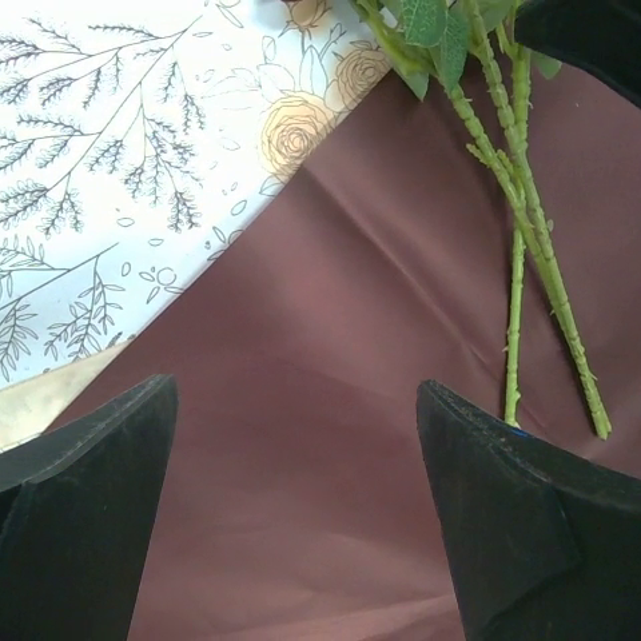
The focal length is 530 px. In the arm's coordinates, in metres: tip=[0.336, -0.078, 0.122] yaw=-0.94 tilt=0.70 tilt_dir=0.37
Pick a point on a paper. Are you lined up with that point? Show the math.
Paper: pixel (79, 152)
Where the gripper would land if lowered straight down: (252, 321)
Error right in the image ~ -0.072 m
Error up in the image ~ 0.075 m
Image right, in the arm's axes = (cos(yaw), sin(yaw)) = (cos(-0.94), sin(-0.94)) = (0.590, -0.808)
Image up, in the arm's axes = (-sin(yaw), cos(yaw)) = (0.808, 0.590)
Move = error right * image right + error up * image up = -0.072 * (0.590, -0.808) + 0.075 * (0.808, 0.590) = (0.018, 0.102) m
New position = tip + move = (0.336, -0.078) + (0.018, 0.102) = (0.354, 0.024) m
Distance to move = sqrt(0.018**2 + 0.102**2) = 0.104 m
Lined up (within 0.02 m)? 0.104 >= 0.02, so no
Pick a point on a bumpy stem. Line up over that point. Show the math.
Bumpy stem: pixel (552, 277)
Where the gripper would land if lowered straight down: (252, 321)
Error right in the image ~ 0.146 m
Error up in the image ~ 0.020 m
Image right, in the arm's axes = (cos(yaw), sin(yaw)) = (cos(-0.94), sin(-0.94)) = (0.590, -0.808)
Image up, in the arm's axes = (-sin(yaw), cos(yaw)) = (0.808, 0.590)
Move = error right * image right + error up * image up = 0.146 * (0.590, -0.808) + 0.020 * (0.808, 0.590) = (0.102, -0.106) m
New position = tip + move = (0.336, -0.078) + (0.102, -0.106) = (0.438, -0.184) m
Distance to move = sqrt(0.102**2 + (-0.106)**2) = 0.147 m
Lined up before the move (within 0.02 m)? 0.147 >= 0.02, so no
